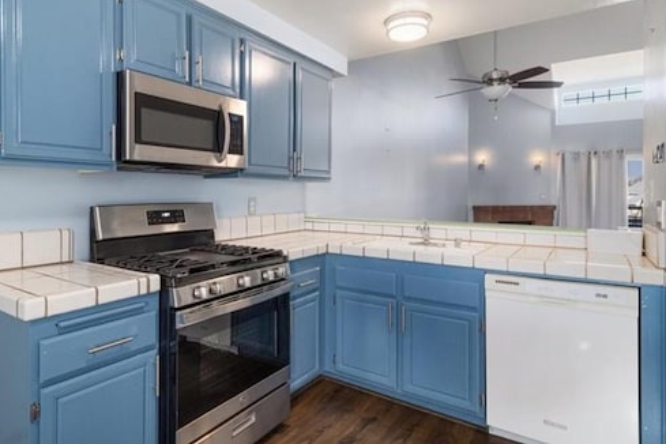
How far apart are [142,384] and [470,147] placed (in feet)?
31.2

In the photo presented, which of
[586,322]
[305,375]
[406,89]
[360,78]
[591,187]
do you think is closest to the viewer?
[586,322]

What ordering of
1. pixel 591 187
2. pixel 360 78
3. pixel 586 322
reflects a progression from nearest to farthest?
pixel 586 322 < pixel 360 78 < pixel 591 187

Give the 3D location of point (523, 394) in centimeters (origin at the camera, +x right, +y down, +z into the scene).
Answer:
(89, 81, 210)

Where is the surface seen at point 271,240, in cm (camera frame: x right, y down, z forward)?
(-41, 12, 281)

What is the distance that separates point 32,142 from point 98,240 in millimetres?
571

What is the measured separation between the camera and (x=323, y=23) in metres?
2.79

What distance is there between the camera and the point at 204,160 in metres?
2.09

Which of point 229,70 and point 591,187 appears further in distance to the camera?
point 591,187

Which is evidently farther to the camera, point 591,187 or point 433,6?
point 591,187

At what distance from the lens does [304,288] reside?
8.16 feet

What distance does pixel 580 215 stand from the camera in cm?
979

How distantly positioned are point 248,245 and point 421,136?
4696 mm

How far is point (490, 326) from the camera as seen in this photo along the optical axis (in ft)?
7.04

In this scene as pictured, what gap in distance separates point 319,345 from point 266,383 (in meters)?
0.63

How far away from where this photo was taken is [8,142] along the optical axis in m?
1.40

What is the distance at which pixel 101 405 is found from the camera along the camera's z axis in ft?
4.73

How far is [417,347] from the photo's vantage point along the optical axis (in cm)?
238

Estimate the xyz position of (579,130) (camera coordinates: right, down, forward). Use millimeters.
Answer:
(5287, -1993, 9559)

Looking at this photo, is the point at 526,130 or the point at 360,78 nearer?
the point at 360,78

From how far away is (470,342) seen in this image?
87.4 inches

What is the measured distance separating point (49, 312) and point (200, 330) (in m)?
0.60

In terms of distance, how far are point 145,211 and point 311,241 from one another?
103 cm
